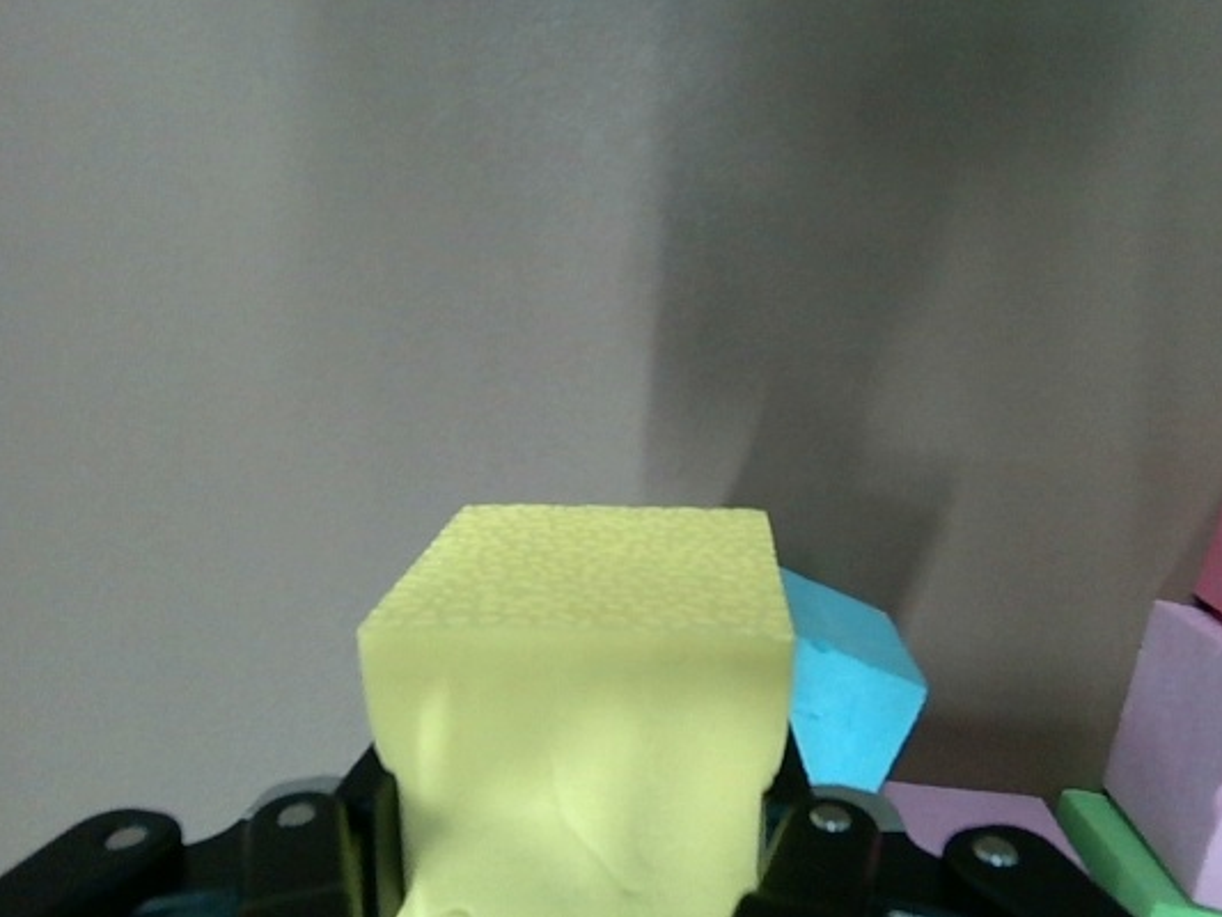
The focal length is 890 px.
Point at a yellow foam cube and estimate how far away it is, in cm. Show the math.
Position in the image: (578, 665)
Edge pixels: (374, 738), (785, 738)
Apparent span = 785 - 374 = 411 px
Actual span: about 5.7 cm
Depth = focal length * actual span / apparent span = 890 * 5.7 / 411 = 12.3 cm
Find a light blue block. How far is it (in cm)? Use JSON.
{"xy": [858, 700], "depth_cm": 21.6}
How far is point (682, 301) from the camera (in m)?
0.266
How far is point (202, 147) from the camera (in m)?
0.274
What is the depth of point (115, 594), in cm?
29.8
